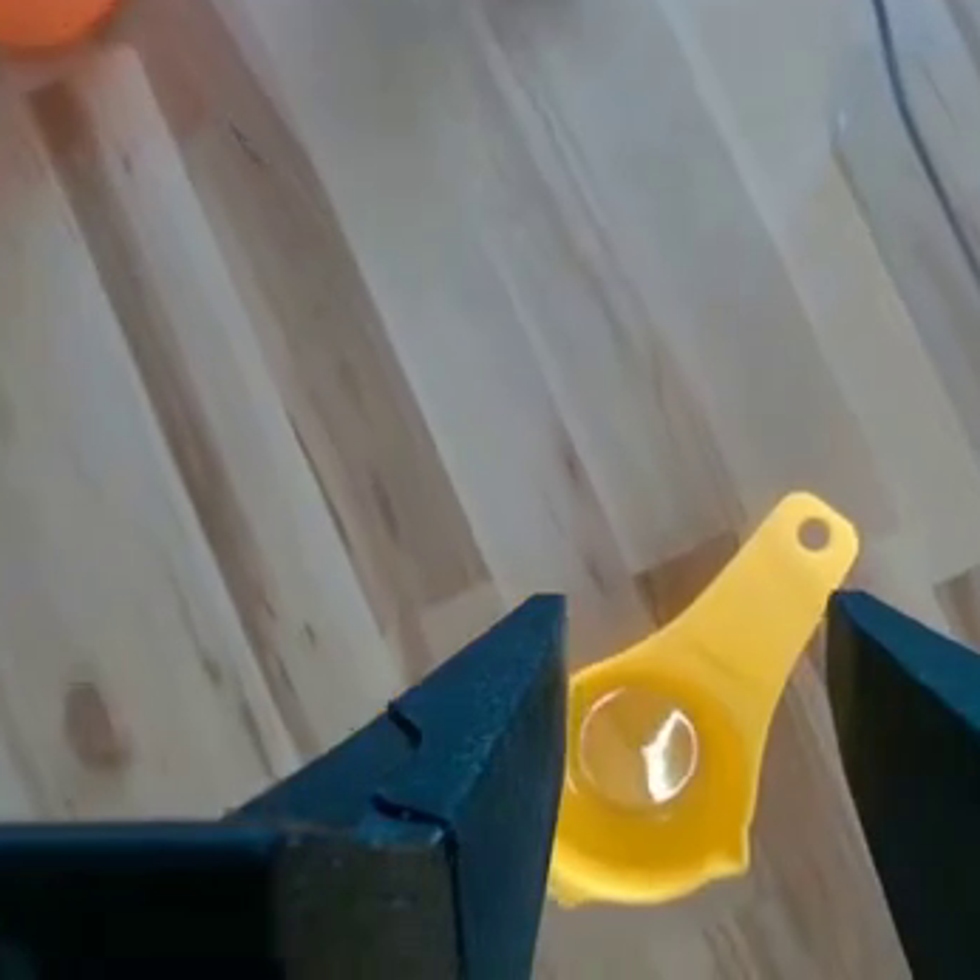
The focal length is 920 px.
Based on the hand-eye camera, up or down to aim at the yellow cup at (675, 701)?
Answer: Down
How far forward must the end effector still travel before its fingertips come level with the yellow cup at (675, 701)? Roughly is fine.
Answer: 15 cm
